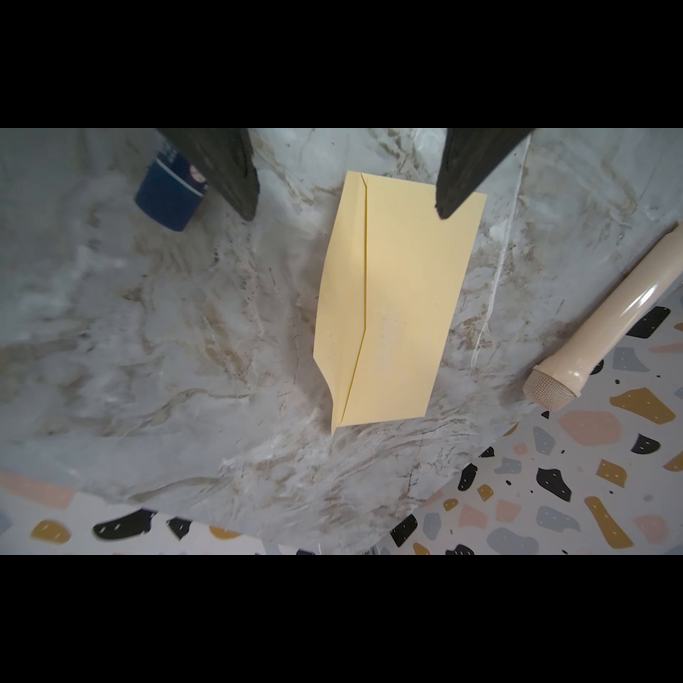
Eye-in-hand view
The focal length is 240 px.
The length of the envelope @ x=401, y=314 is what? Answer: 8.6 in
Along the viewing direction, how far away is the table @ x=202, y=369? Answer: 8.0 in
